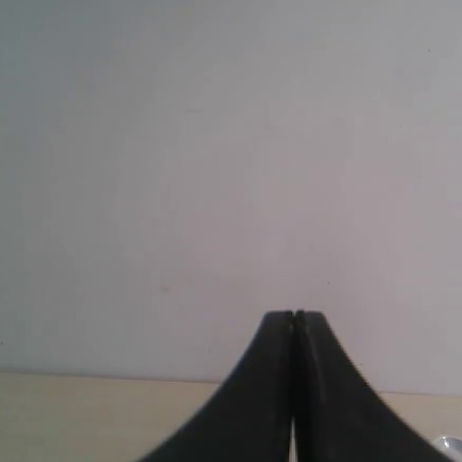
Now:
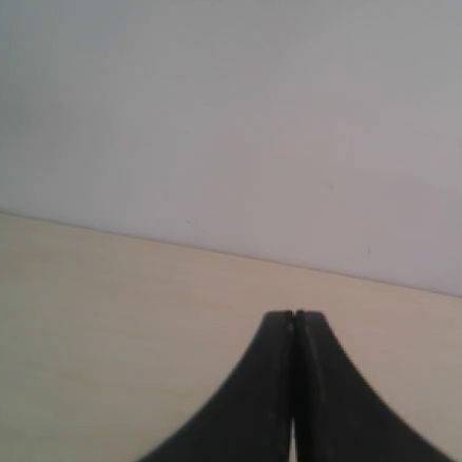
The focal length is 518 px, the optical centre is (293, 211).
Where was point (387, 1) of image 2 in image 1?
[212, 112]
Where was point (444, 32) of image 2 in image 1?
[266, 139]
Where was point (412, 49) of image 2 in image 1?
[239, 154]
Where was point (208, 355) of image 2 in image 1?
out of view
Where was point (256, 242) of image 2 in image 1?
[89, 355]
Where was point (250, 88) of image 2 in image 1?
[76, 193]
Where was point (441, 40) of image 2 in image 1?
[264, 147]
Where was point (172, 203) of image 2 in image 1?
out of view
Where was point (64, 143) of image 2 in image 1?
out of view
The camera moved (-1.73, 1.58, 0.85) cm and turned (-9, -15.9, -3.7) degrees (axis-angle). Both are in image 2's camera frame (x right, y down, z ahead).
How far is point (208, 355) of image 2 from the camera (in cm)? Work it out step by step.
Match in image 1: out of view, so can't triangulate
Depth: about 43.4 cm
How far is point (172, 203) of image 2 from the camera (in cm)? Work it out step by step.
Match in image 1: out of view, so can't triangulate
Depth: about 58.2 cm
